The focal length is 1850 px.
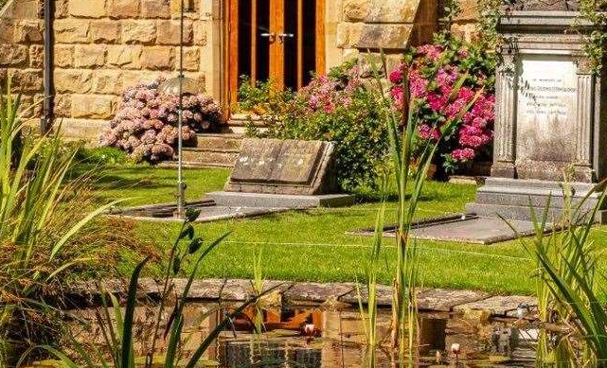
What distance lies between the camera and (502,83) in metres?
15.6

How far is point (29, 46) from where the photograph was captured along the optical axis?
74.8 ft

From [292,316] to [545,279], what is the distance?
6.03 feet

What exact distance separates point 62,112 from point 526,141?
8712mm

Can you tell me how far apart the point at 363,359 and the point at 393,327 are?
301mm

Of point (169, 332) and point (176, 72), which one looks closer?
point (169, 332)

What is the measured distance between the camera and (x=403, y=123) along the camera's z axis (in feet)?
60.2

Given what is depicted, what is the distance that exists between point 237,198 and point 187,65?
585cm

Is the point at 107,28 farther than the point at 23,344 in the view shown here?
Yes

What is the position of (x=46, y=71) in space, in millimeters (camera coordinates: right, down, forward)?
(-3163, -1389, 22752)

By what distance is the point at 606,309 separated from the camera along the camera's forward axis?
376 inches

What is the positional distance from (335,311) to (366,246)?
7.95ft

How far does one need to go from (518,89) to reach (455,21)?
4.87 metres

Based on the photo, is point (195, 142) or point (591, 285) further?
point (195, 142)

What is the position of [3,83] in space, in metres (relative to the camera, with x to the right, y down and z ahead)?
(-3.72, -1.24, 22.86)

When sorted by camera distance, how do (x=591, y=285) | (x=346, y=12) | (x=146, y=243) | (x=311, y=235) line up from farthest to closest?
(x=346, y=12) → (x=311, y=235) → (x=146, y=243) → (x=591, y=285)

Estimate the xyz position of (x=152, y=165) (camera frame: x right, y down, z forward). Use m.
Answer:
(-1.69, -0.21, 20.79)

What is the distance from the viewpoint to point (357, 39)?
67.4ft

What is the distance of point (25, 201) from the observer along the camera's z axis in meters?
9.66

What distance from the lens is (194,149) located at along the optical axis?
2112 cm

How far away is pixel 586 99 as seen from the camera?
1527 cm

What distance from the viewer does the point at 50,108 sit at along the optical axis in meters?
22.8

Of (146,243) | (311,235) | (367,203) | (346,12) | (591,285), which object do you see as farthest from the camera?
(346,12)
